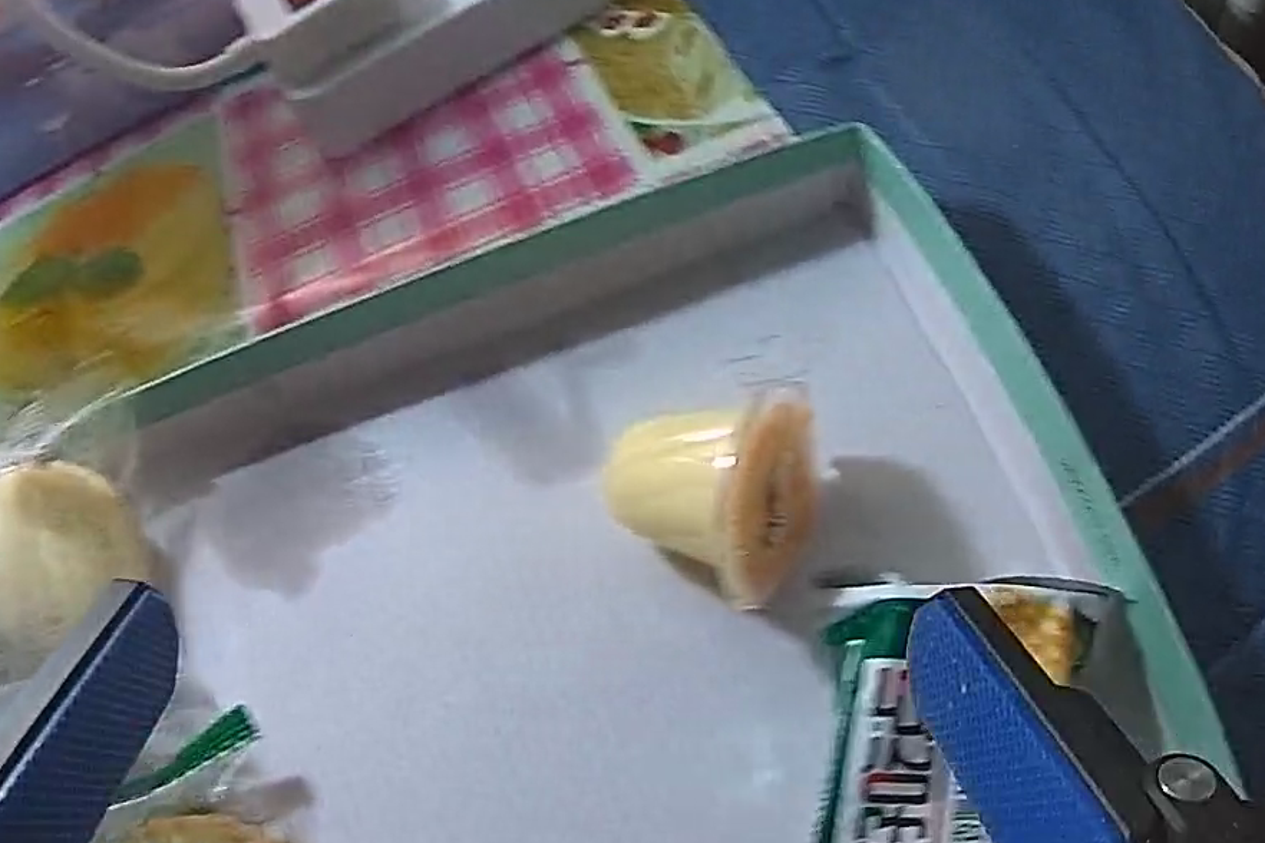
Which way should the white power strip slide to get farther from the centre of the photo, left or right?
left
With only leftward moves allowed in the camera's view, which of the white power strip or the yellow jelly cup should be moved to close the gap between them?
the yellow jelly cup
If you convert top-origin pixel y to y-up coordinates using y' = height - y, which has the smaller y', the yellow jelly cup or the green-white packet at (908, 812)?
the green-white packet
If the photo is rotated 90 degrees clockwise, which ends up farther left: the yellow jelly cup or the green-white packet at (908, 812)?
the green-white packet
